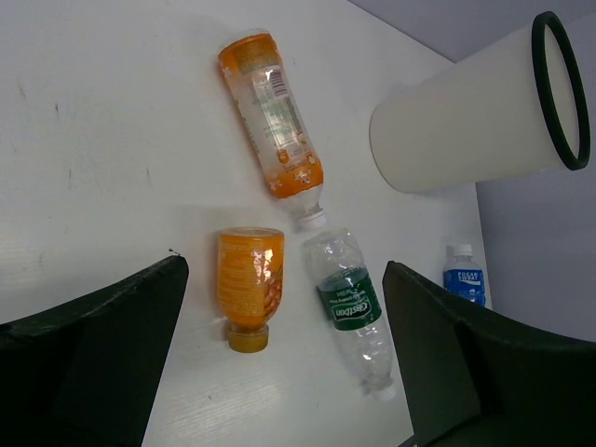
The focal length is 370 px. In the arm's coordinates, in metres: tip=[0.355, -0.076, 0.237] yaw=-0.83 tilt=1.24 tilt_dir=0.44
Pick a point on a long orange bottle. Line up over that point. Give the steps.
Long orange bottle: at (272, 115)
Going straight down, the gripper lands at: (122, 291)
Error right in the image ≈ 0.109 m
Error up in the image ≈ 0.184 m
Image right, in the arm's axes = (cos(yaw), sin(yaw)) = (cos(-0.83), sin(-0.83)) = (0.675, -0.738)
Image up, in the arm's axes = (-sin(yaw), cos(yaw)) = (0.738, 0.675)
Move = error right * image right + error up * image up = 0.109 * (0.675, -0.738) + 0.184 * (0.738, 0.675) = (0.209, 0.044) m
Goal = tip + move = (0.355, -0.076) + (0.209, 0.044) = (0.564, -0.032) m
Distance to move = sqrt(0.209^2 + 0.044^2) = 0.214 m
Lined up to begin with (within 0.02 m)? 0.214 >= 0.02, so no
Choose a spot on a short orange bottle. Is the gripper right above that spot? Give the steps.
Short orange bottle: at (250, 280)
Going straight down, the gripper lands at: (122, 291)
Error right in the image ≈ 0.090 m
Error up in the image ≈ 0.013 m
Image right, in the arm's axes = (cos(yaw), sin(yaw)) = (cos(-0.83), sin(-0.83)) = (0.675, -0.738)
Image up, in the arm's axes = (-sin(yaw), cos(yaw)) = (0.738, 0.675)
Move = error right * image right + error up * image up = 0.090 * (0.675, -0.738) + 0.013 * (0.738, 0.675) = (0.070, -0.058) m
Goal = tip + move = (0.355, -0.076) + (0.070, -0.058) = (0.425, -0.134) m
Distance to move = sqrt(0.070^2 + (-0.058)^2) = 0.091 m
Lined up (within 0.02 m)? 0.091 >= 0.02, so no
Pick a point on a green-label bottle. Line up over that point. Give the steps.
Green-label bottle: at (353, 308)
Going straight down, the gripper lands at: (122, 291)
Error right in the image ≈ 0.242 m
Error up in the image ≈ -0.008 m
Image right, in the arm's axes = (cos(yaw), sin(yaw)) = (cos(-0.83), sin(-0.83)) = (0.675, -0.738)
Image up, in the arm's axes = (-sin(yaw), cos(yaw)) = (0.738, 0.675)
Move = error right * image right + error up * image up = 0.242 * (0.675, -0.738) + (-0.008) * (0.738, 0.675) = (0.157, -0.184) m
Goal = tip + move = (0.355, -0.076) + (0.157, -0.184) = (0.512, -0.260) m
Distance to move = sqrt(0.157^2 + (-0.184)^2) = 0.242 m
Lined up to begin with (within 0.02 m)? 0.242 >= 0.02, so no
